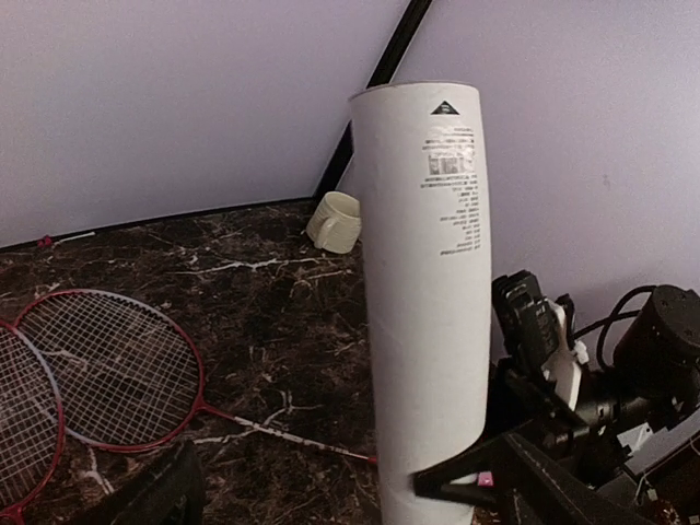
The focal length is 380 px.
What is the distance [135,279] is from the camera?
18.25 inches

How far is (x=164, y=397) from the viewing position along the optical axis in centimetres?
35.8

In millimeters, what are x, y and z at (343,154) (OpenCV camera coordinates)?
(8, -256, 857)

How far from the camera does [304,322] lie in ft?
1.802

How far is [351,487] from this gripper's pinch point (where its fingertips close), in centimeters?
34.0

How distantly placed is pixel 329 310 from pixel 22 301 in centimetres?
45.1

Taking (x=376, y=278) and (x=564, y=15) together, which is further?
(x=564, y=15)

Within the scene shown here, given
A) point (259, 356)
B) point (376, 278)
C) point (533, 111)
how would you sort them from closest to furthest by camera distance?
point (376, 278) → point (259, 356) → point (533, 111)

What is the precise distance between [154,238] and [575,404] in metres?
0.576

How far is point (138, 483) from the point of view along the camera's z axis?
0.211ft

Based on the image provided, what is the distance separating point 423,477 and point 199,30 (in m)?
0.559

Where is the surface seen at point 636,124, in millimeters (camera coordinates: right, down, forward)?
(500, -236, 467)

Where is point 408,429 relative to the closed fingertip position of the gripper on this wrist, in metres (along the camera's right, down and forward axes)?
(0.032, 0.030, 0.084)

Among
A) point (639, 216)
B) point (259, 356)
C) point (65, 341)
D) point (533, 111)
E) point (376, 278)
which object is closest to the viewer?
point (376, 278)

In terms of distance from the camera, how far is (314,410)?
1.428ft

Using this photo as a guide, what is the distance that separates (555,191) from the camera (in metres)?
0.598

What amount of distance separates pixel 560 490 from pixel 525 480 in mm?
13

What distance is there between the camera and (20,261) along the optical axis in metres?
0.380

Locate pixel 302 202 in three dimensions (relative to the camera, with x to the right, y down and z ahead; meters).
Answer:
(-0.085, -0.136, 0.831)

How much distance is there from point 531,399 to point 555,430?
0.093ft

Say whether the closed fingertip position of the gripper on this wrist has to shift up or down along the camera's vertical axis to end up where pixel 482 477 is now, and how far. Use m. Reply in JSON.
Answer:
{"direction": "down", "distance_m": 0.068}

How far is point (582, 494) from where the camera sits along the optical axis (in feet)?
0.183

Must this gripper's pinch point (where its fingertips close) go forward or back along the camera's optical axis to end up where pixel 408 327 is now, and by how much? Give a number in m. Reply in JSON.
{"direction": "forward", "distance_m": 0.073}

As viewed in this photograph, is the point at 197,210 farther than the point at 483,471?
Yes

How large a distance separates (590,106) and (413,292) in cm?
60.9

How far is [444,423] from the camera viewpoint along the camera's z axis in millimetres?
172
